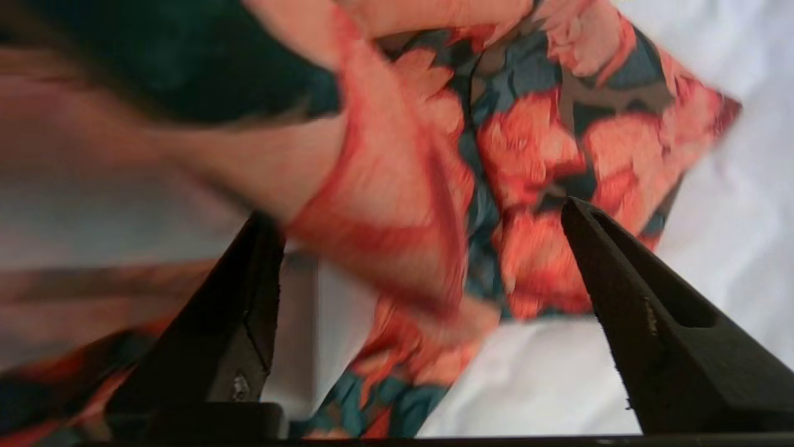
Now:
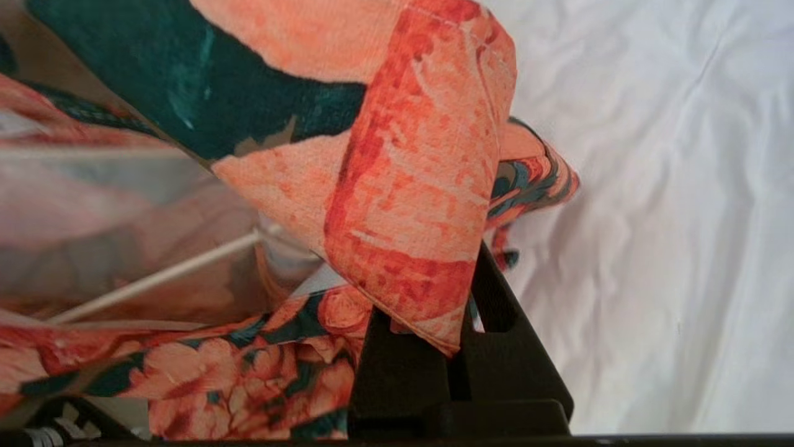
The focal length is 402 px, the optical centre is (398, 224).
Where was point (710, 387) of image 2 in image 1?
out of view
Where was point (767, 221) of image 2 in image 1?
out of view
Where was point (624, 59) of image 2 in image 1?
out of view
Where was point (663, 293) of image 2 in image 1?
out of view
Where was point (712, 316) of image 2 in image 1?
out of view
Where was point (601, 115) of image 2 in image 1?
out of view
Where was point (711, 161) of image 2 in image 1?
out of view
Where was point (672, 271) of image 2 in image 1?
out of view
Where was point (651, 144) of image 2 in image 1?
out of view
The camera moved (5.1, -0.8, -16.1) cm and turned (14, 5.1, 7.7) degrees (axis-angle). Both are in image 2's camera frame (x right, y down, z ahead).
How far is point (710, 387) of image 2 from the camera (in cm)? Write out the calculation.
Match in image 1: out of view, so can't triangulate
Depth by eye ≈ 34.0 cm
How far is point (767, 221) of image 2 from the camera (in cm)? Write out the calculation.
Match in image 1: out of view, so can't triangulate
Depth by eye ≈ 32.9 cm
